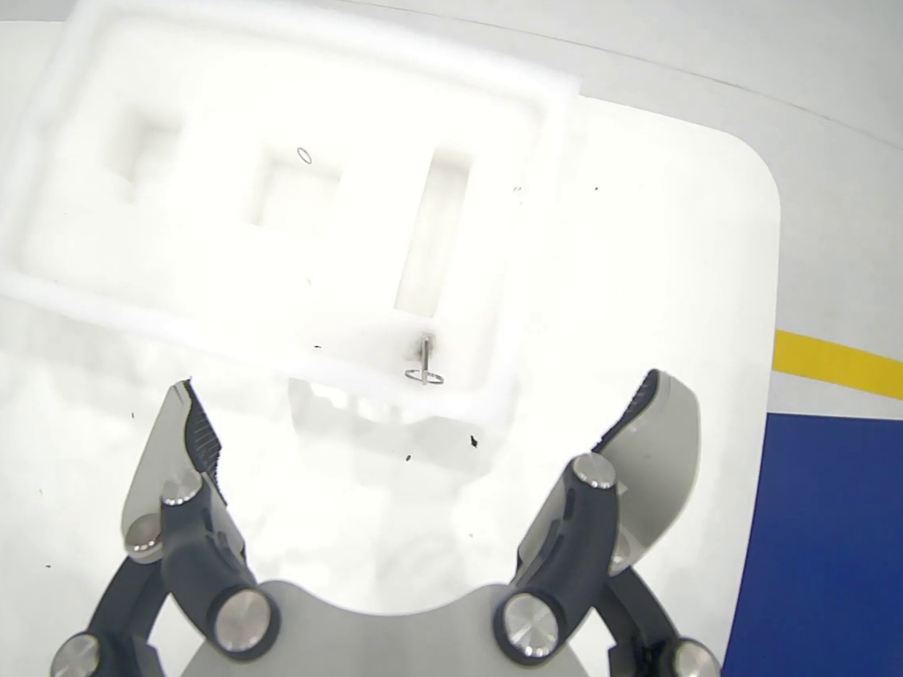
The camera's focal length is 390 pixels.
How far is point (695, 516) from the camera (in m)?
0.248
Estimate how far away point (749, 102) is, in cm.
90.9
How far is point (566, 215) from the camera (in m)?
0.259
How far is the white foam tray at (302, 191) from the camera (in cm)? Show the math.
Actual size ≈ 30.7 cm
Edges: (27, 113), (533, 257)
Apparent size = sqrt((533 - 27)^2 + (257 - 113)^2) = 526 px
Depth = focal length * actual size / apparent size = 390 * 30.7 / 526 = 22.8 cm
